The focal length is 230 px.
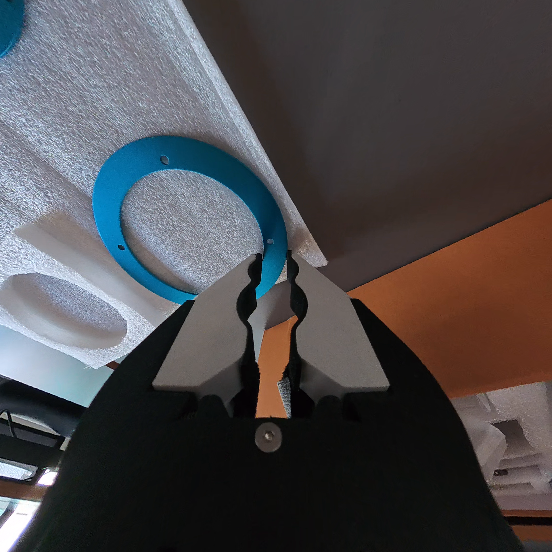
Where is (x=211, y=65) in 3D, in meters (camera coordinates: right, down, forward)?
(-0.026, -0.086, 0.095)

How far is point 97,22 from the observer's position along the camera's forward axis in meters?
0.090

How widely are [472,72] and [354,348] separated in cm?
12.3

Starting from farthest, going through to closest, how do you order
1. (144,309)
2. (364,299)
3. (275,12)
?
(144,309) > (364,299) > (275,12)

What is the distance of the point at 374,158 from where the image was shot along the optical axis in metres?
0.118

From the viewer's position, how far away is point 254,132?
0.361 feet

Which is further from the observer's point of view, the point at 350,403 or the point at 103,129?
the point at 103,129

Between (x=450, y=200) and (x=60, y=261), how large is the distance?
9.48 inches

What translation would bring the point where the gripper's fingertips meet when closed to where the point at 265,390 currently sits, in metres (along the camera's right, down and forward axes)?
(-0.007, 0.095, 0.009)

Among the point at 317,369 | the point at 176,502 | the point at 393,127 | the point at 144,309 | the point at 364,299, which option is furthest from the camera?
the point at 144,309

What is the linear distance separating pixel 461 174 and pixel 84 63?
0.183 m

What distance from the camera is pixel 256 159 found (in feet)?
0.386

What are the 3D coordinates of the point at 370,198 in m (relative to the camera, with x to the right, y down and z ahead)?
(0.054, -0.044, 0.131)

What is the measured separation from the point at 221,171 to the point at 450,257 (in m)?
0.141

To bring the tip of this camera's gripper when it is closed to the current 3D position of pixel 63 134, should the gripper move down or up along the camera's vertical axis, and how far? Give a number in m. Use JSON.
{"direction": "up", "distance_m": 0.056}

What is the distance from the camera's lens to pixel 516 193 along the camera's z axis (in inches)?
4.91

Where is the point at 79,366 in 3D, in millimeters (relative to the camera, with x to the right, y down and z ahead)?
(-237, 109, 280)

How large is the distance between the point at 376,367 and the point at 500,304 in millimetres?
82

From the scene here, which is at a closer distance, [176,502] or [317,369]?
[176,502]

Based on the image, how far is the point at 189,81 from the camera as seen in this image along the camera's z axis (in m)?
0.100

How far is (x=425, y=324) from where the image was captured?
0.122m

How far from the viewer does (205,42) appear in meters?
0.094

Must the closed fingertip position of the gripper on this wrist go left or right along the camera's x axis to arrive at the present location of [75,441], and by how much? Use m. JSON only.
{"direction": "left", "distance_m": 0.046}

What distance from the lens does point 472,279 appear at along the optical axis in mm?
121

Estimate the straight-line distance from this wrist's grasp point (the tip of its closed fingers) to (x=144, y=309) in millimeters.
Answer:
115

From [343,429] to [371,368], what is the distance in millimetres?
23

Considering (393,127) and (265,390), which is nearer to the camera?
(393,127)
